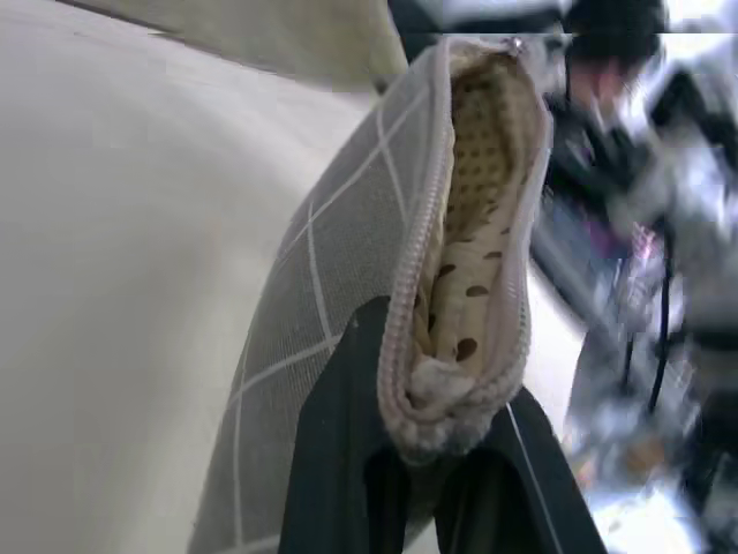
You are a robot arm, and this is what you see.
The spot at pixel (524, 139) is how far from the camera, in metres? 0.108 m
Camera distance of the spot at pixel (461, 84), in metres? 0.121 m
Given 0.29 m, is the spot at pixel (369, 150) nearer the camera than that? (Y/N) Y
